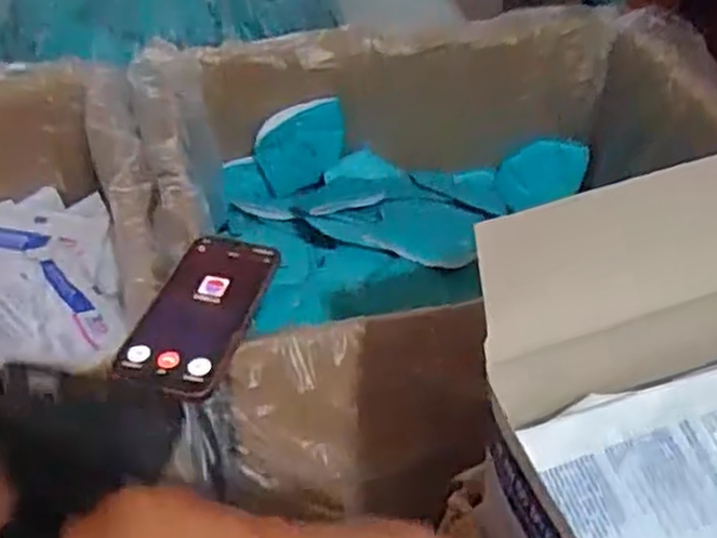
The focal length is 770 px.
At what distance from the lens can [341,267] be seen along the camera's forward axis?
0.775 m

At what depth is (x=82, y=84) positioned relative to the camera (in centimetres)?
80.1

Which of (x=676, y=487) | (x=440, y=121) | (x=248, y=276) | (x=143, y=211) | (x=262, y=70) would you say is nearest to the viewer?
(x=676, y=487)

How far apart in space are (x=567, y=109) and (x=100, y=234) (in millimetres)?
616

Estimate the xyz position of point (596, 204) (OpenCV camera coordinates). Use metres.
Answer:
(0.122, -0.033, 0.396)

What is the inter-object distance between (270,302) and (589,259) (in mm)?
370

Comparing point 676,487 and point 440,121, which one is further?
point 440,121

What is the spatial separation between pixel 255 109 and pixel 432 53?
0.720ft

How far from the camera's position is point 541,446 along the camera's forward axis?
15.61 inches

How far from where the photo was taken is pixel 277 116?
0.904 meters

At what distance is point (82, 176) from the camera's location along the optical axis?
874 mm

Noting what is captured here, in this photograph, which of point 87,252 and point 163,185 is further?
point 87,252

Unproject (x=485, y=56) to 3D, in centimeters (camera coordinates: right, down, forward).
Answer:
(15.4, -25.8, 94.1)

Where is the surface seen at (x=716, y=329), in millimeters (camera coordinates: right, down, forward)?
(195, 33, 421)

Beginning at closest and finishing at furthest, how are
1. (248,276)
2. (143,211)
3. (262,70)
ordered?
(248,276), (143,211), (262,70)

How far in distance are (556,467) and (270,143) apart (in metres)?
0.627

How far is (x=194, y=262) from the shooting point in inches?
24.12

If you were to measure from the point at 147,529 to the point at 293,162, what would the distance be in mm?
680

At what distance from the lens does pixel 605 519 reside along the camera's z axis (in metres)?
0.379

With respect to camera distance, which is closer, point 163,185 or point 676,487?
point 676,487

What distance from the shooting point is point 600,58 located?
97.7 centimetres

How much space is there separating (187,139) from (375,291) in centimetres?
27.4

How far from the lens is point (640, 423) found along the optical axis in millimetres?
401
